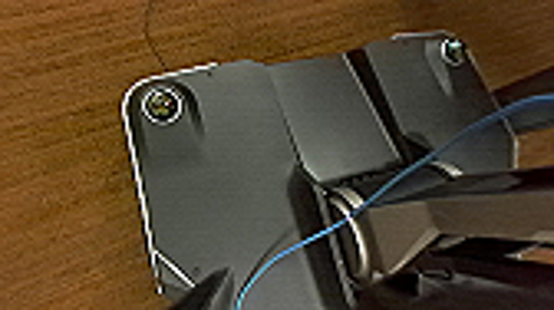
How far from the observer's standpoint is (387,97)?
52.5 cm

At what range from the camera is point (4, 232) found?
60.3 centimetres

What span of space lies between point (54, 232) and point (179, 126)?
1.341 feet

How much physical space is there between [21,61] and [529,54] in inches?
56.60

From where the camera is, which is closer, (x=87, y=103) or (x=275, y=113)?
(x=275, y=113)

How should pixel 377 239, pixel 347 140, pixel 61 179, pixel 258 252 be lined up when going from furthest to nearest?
pixel 61 179 > pixel 347 140 > pixel 258 252 > pixel 377 239

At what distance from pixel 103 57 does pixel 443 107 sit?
74.2 centimetres

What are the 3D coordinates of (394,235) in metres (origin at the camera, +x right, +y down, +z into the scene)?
(0.122, 0.084, 0.309)

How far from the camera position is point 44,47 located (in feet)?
2.202

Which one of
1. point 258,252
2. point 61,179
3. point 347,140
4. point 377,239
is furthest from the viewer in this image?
point 61,179

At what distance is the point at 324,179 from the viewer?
1.538 feet

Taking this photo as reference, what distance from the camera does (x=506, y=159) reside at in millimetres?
560

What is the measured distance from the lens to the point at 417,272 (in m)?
0.321

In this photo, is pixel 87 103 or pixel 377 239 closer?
pixel 377 239

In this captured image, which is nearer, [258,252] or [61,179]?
[258,252]

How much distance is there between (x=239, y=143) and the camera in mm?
439

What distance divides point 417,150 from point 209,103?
348mm

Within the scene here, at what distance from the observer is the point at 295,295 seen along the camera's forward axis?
1.250ft

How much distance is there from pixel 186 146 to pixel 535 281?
0.392 m

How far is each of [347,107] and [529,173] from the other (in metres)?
0.301

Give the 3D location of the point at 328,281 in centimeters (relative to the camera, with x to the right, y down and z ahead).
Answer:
(6.8, 16.7, 39.4)

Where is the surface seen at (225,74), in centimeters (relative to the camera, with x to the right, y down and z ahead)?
(-7.8, -12.5, 46.3)

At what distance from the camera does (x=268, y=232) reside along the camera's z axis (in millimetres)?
408
